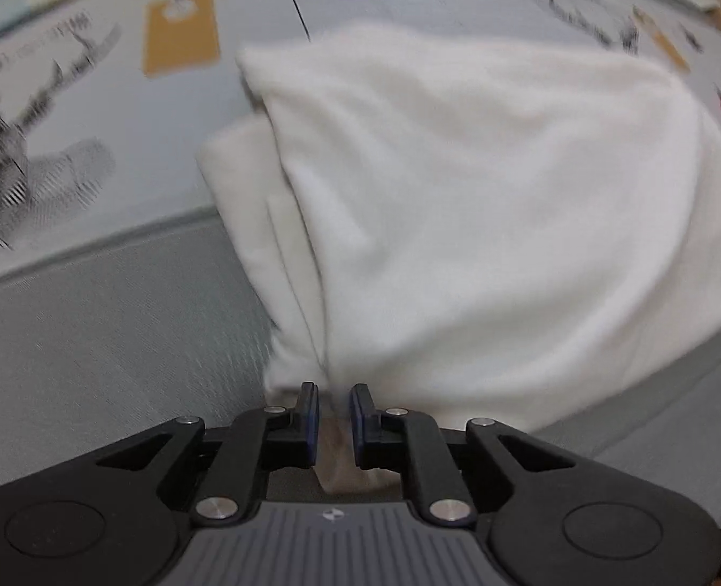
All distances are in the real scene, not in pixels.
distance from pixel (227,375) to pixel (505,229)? 6.0 inches
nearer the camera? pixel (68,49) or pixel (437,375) Pixel (437,375)
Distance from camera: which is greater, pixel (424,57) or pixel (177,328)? Pixel (424,57)
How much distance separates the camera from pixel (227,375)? 7.2 inches
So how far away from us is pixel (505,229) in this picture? 7.3 inches
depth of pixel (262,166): 7.2 inches
